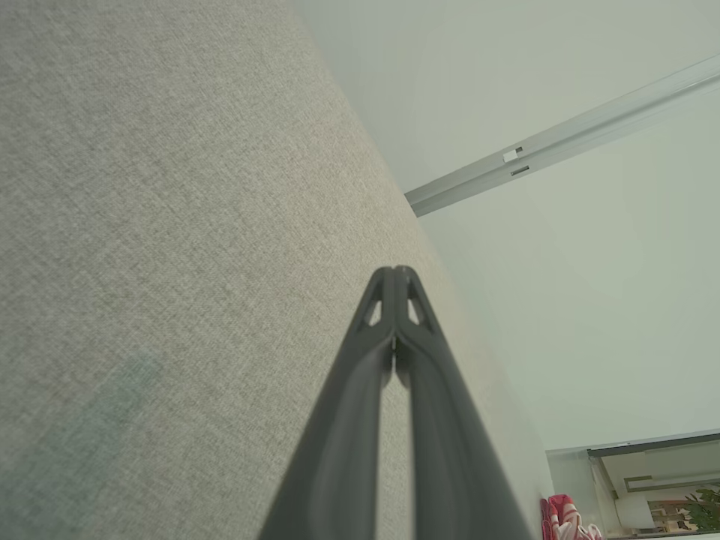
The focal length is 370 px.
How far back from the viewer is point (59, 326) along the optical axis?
0.112 meters

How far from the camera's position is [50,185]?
119 millimetres

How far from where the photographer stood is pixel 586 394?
0.909 metres

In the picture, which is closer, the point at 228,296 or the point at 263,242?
the point at 228,296

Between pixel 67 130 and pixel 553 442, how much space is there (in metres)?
1.281

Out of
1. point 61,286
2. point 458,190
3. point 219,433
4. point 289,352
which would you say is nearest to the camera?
point 61,286

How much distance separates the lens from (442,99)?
589 millimetres

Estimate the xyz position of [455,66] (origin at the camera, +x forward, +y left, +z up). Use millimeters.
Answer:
(553, -150, 320)

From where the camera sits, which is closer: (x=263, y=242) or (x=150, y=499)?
(x=150, y=499)

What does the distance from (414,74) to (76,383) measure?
605 millimetres

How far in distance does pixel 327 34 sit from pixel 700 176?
66.0 centimetres

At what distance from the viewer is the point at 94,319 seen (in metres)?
0.120

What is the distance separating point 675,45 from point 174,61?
65.6 cm

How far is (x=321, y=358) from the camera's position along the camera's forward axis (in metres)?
0.199

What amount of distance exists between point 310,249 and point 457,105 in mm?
493

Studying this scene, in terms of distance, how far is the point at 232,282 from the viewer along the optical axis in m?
0.166

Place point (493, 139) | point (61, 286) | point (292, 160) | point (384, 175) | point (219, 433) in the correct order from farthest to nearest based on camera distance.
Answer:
1. point (493, 139)
2. point (384, 175)
3. point (292, 160)
4. point (219, 433)
5. point (61, 286)

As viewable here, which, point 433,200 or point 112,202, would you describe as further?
point 433,200

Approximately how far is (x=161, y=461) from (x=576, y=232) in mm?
743

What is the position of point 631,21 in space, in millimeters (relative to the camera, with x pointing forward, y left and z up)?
(465, -382, 350)

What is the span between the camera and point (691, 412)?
85.7 centimetres

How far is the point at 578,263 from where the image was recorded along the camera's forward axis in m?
0.711

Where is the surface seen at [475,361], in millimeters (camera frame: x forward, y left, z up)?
(419, -134, -106)
